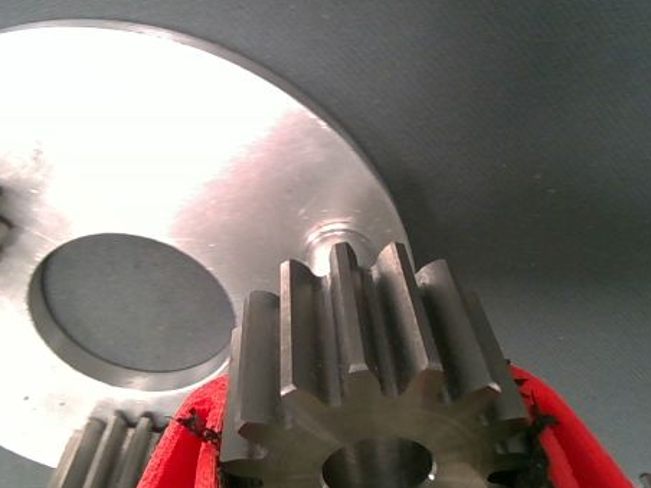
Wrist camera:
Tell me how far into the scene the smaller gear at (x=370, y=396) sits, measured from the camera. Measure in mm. Roughly 68 mm from the viewpoint.
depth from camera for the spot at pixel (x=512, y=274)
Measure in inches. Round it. About 5 in from the camera.
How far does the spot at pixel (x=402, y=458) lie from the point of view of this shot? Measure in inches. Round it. Maybe 3 in.
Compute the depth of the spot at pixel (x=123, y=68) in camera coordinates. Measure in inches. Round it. The depth is 4 in.
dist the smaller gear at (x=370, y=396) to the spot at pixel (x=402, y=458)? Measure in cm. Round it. roughly 2 cm
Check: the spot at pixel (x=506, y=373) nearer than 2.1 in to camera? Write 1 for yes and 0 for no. 0
